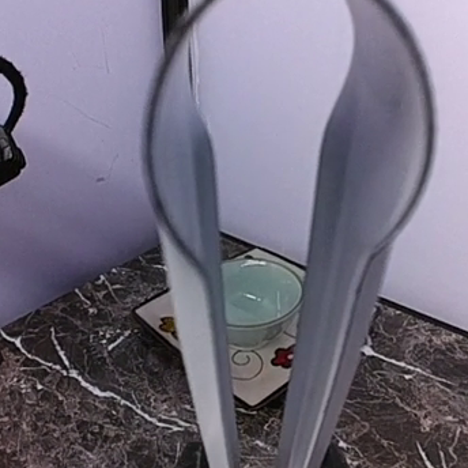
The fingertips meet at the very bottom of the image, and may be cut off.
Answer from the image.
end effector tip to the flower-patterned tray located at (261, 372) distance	0.367 metres
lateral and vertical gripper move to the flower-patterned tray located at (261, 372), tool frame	right: 0.001 metres, then down: 0.238 metres
